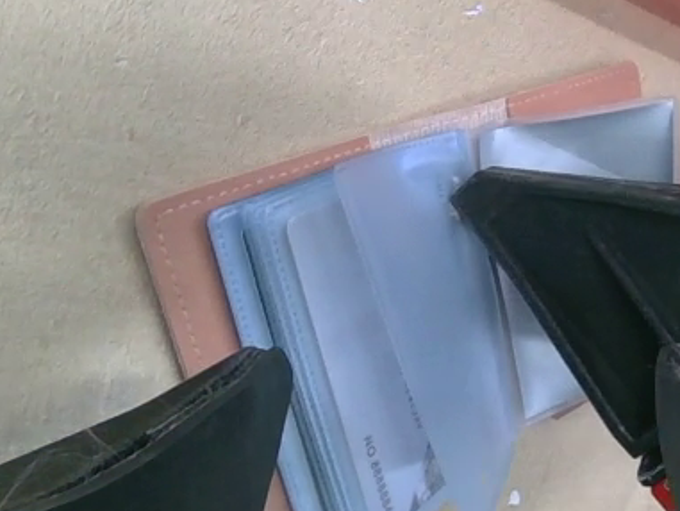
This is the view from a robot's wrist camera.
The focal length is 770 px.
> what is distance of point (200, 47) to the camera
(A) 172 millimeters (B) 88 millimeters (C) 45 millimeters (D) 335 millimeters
A
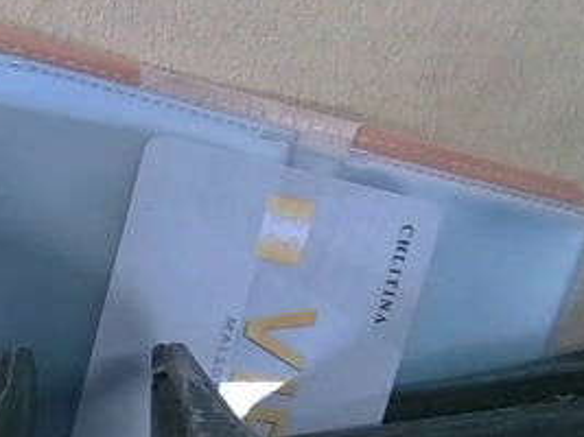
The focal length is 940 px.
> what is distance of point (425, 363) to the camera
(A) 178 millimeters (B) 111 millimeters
A
